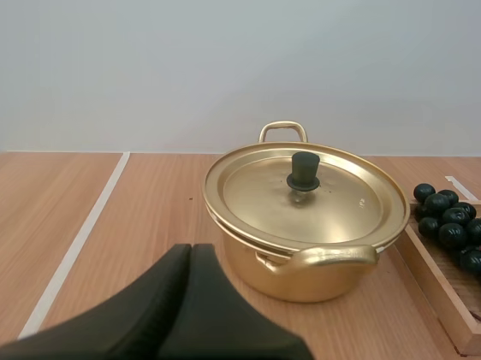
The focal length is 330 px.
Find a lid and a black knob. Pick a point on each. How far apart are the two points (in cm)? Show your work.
Lid: pixel (264, 192), depth ≈ 28.1 cm
Black knob: pixel (303, 180), depth ≈ 28.0 cm
Offset in the image plane ≈ 3.4 cm
Depth offset = 28.1 - 28.0 = 0.1 cm
Straight-line distance = sqrt(offset in the image plane^2 + depth offset^2) = sqrt(3.4^2 + 0.1^2) = 3.4 cm
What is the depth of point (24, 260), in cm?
30.9
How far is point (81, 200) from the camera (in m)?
0.394
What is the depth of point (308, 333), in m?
0.250
